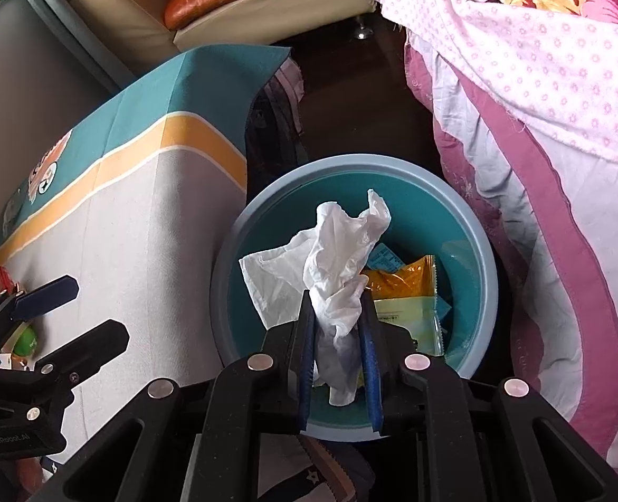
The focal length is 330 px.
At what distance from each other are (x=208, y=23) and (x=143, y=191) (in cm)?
79.7

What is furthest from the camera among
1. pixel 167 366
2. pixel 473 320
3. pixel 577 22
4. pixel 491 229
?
pixel 491 229

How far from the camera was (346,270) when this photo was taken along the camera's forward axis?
0.115 meters

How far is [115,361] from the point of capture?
22.7 centimetres

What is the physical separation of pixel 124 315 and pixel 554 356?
398mm

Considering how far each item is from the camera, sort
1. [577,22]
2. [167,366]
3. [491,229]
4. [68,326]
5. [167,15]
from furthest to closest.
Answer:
[167,15] > [491,229] > [68,326] > [167,366] > [577,22]

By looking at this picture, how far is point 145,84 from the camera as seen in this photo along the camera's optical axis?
36.8 cm

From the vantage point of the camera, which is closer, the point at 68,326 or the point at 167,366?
the point at 167,366

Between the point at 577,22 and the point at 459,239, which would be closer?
the point at 577,22

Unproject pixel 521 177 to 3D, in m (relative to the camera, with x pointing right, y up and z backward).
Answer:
(0.190, 0.063, -0.241)

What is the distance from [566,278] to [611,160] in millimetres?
115

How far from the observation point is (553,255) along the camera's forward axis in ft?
0.694

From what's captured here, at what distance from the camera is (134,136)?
12.66 inches

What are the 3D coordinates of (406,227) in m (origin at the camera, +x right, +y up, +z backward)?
(0.103, 0.024, -0.335)

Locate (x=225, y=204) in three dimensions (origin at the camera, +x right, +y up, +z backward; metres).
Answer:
(-0.085, 0.046, -0.319)

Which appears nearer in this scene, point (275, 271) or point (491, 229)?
point (275, 271)

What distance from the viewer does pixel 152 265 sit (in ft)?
0.790

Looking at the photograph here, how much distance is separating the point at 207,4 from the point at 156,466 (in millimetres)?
1025

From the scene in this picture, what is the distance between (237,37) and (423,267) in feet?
2.965

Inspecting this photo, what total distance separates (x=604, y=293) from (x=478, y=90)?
224 millimetres

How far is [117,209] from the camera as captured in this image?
0.937ft

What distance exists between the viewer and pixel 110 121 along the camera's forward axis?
36.8 cm

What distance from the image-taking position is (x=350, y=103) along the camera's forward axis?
921 millimetres
